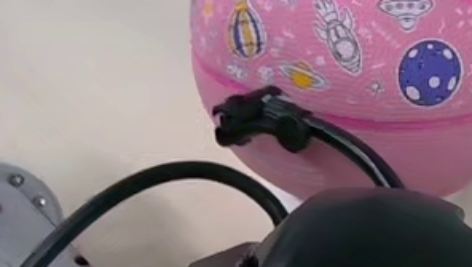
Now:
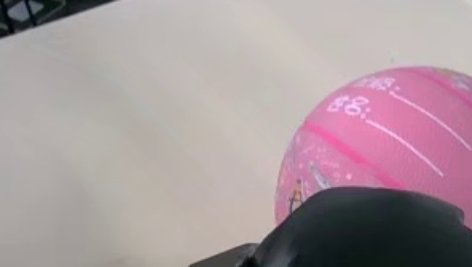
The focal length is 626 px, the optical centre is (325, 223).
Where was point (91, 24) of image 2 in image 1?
out of view
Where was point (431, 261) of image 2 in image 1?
on the gripper
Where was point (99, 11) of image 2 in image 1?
out of view
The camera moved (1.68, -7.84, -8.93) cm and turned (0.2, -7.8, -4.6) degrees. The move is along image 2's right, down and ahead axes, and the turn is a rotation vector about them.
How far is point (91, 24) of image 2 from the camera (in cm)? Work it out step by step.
Match in image 1: out of view, so can't triangulate
Depth by eye: about 77.1 cm
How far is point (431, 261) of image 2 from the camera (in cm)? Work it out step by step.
Match in image 1: it moves with the camera, so can't triangulate
Depth by eye: about 8.6 cm
